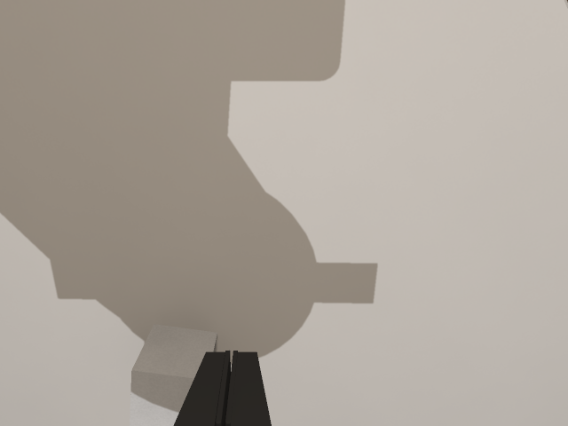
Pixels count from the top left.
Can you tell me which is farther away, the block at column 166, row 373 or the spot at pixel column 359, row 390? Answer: That's the spot at pixel column 359, row 390.
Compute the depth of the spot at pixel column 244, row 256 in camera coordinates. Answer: I'd say 155 millimetres.
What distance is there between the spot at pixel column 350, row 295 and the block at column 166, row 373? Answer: Estimated: 79 millimetres.
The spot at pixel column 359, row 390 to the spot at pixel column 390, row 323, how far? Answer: That's roughly 38 millimetres.
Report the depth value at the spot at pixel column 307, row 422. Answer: It's about 186 millimetres away.
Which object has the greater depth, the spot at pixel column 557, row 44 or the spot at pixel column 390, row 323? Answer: The spot at pixel column 390, row 323 is further.
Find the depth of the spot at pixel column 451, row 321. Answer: I'd estimate 168 millimetres.
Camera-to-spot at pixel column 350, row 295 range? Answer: Close to 163 millimetres.
